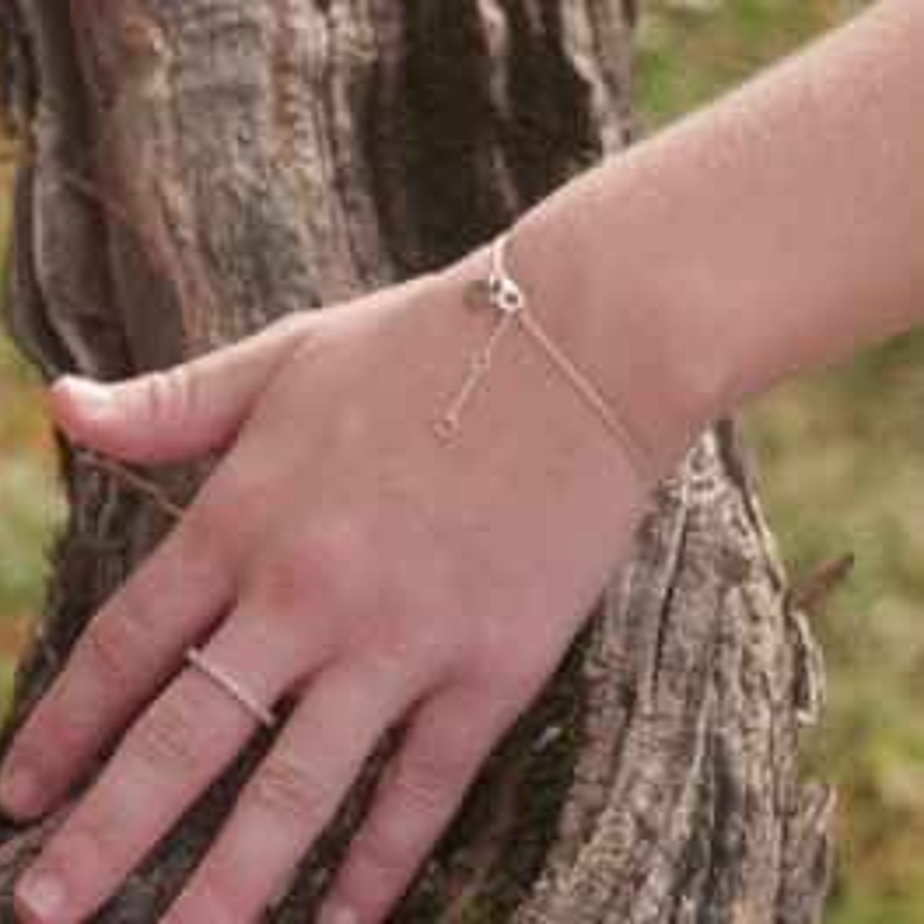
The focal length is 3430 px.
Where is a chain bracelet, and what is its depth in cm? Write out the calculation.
Location: (558, 358)
Endpoints: (467, 292), (649, 491)
Size in the image = sqrt((649 - 467)**2 + (491 - 292)**2) = 270 px
Physical size ~ 5.4 cm
Distance = focal length * physical size / size in the image = 3430 * 5.4 / 270 = 68.6 cm
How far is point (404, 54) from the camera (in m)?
0.78
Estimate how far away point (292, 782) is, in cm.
67.0
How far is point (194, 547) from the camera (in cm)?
69.4
